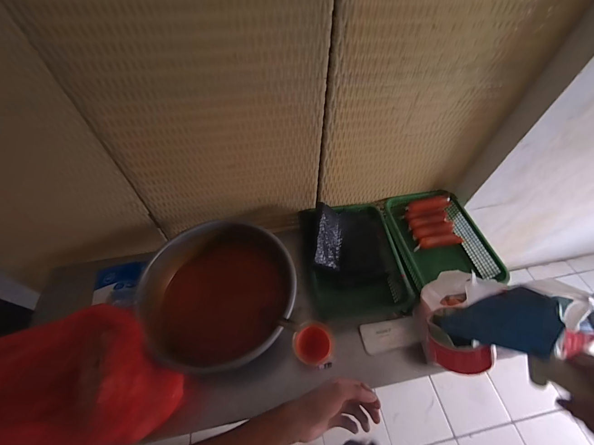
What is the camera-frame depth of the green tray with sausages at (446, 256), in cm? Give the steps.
Edge pixels: (385, 200), (508, 280)
Physical size across the view: about 47.4 cm
Apparent size = sqrt((508 - 385)^2 + (280 - 200)^2) = 147 px
Focal length: about 260 px
Distance = focal length * physical size / apparent size = 260 * 47.4 / 147 = 83.8 cm
